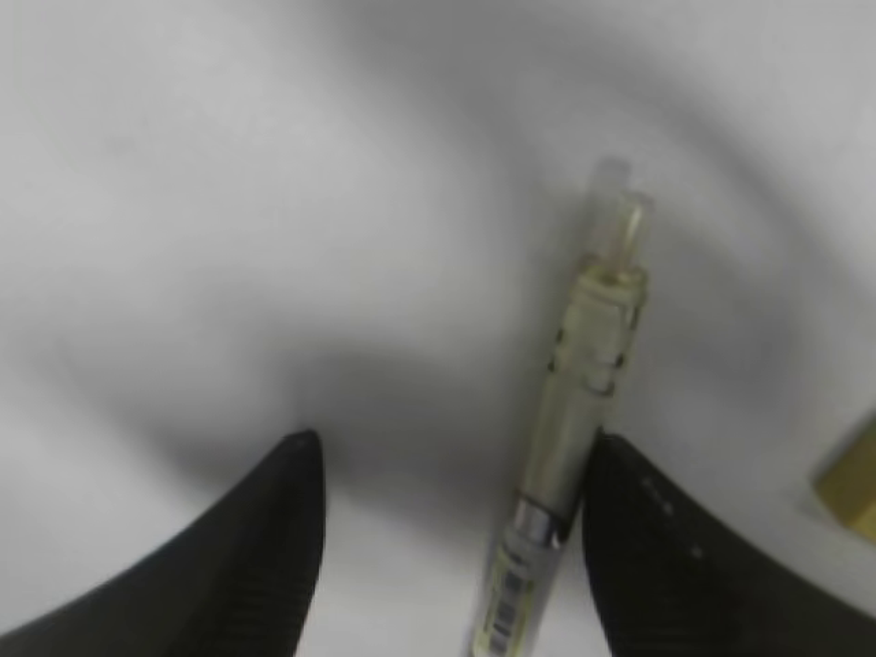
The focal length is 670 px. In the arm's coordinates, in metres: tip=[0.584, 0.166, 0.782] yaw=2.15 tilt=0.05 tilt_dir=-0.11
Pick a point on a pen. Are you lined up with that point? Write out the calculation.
Pen: at (583, 383)
Going straight down, the gripper lands at: (454, 473)
Offset right in the picture ≈ 0.021 m
Offset up in the picture ≈ 0.022 m
Picture right, in the arm's axes = (cos(yaw), sin(yaw)) = (cos(2.15), sin(2.15)) = (-0.547, 0.837)
Picture up, in the arm's axes = (-sin(yaw), cos(yaw)) = (-0.837, -0.547)
Move = offset right × picture right + offset up × picture up = 0.021 × (-0.547, 0.837) + 0.022 × (-0.837, -0.547) = (-0.030, 0.006) m
Target = tip + move = (0.584, 0.166) + (-0.030, 0.006) = (0.554, 0.172) m
Length of the move = √((-0.030)² + 0.006²) = 0.031 m
Lined up (within 0.02 m)? 0.031 ≥ 0.02, so no
